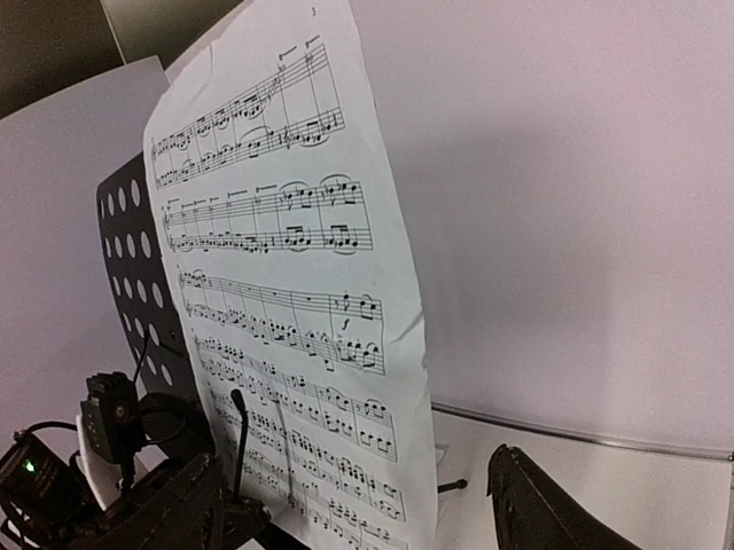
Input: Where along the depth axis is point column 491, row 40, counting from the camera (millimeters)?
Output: 409 millimeters or so.
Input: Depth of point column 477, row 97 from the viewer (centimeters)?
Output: About 45.9 centimeters.
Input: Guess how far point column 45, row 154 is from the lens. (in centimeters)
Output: Depth: 60.3 centimeters.
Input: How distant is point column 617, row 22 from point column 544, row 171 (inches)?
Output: Roughly 8.4 inches in a straight line.
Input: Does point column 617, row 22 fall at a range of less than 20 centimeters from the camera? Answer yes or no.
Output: No.
